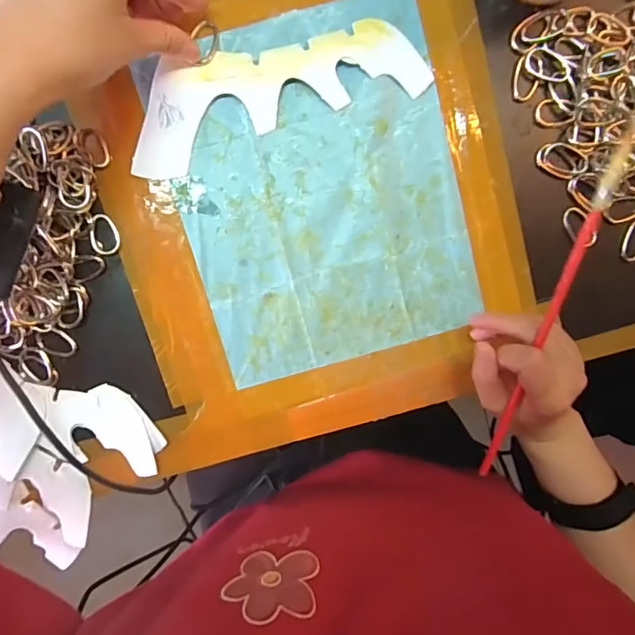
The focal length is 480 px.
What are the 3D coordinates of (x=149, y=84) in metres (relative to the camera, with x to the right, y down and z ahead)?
(-0.118, -0.166, 0.347)

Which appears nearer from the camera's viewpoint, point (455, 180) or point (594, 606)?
point (594, 606)

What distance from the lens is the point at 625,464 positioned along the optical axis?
1354mm

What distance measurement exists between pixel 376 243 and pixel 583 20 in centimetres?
22.0

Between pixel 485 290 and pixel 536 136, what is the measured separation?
12.2 centimetres

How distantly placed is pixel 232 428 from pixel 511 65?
34.4 cm

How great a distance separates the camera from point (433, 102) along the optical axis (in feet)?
1.150

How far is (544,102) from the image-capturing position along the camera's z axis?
355mm

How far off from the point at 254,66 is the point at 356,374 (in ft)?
0.773

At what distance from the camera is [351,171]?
1.170 ft

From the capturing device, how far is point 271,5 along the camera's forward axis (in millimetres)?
343

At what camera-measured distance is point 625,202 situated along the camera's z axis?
0.367 metres

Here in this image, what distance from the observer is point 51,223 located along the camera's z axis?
0.343 meters

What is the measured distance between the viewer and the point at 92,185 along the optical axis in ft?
1.148

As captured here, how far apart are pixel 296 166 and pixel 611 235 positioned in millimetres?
251

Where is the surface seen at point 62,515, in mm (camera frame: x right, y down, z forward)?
(-197, 153, 381)

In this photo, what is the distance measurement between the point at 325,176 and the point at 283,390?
165 millimetres

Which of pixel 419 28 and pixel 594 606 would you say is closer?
pixel 594 606

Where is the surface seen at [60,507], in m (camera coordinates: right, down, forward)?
(-0.198, 0.146, 0.380)

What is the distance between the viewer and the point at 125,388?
1.217ft
